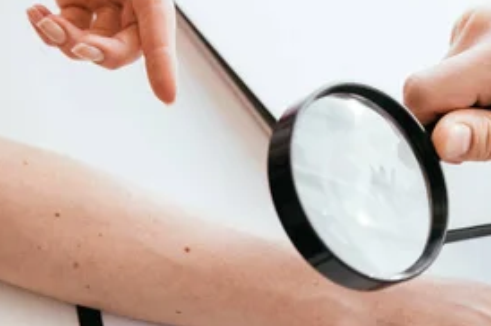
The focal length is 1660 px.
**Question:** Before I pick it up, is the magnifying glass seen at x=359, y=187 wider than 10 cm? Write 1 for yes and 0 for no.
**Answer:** 0

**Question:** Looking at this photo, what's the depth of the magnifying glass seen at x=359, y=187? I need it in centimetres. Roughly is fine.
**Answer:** 67 cm

